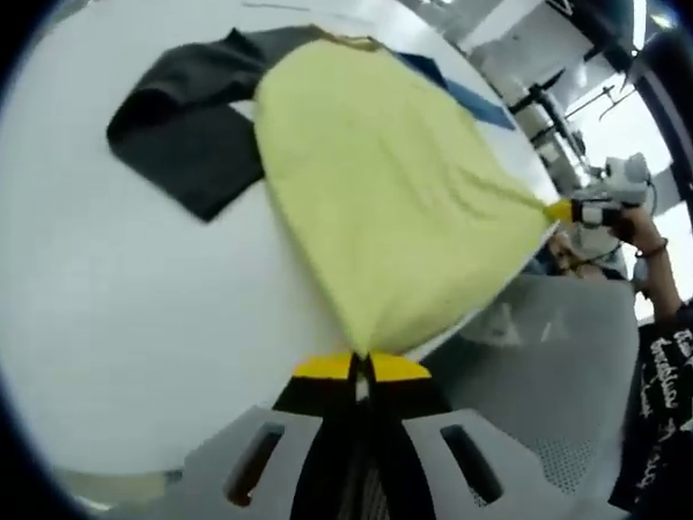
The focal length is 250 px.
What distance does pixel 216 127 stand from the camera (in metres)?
0.15

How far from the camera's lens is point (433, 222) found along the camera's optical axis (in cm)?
20.2

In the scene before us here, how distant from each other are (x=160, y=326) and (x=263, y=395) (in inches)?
2.74

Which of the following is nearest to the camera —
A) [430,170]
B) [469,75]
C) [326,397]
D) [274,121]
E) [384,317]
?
[326,397]

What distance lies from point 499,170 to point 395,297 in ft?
0.95

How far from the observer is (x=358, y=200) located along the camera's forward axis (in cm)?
17.8

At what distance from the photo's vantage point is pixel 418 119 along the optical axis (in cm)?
25.2

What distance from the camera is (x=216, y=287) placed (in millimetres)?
125

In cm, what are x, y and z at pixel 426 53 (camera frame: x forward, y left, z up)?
(38.9, -17.6, 46.7)

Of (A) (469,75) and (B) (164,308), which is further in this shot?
(A) (469,75)

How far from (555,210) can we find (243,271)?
1.279ft

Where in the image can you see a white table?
(130,313)

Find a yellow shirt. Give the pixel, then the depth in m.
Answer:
(384, 185), 0.194 m

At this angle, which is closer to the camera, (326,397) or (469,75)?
(326,397)

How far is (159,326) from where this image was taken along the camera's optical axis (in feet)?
0.34

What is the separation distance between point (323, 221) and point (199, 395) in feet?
0.44

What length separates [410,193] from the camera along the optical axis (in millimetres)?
203

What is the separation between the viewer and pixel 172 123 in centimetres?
13.2

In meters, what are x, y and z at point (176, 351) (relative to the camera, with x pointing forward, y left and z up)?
(0.104, 0.094, -0.051)
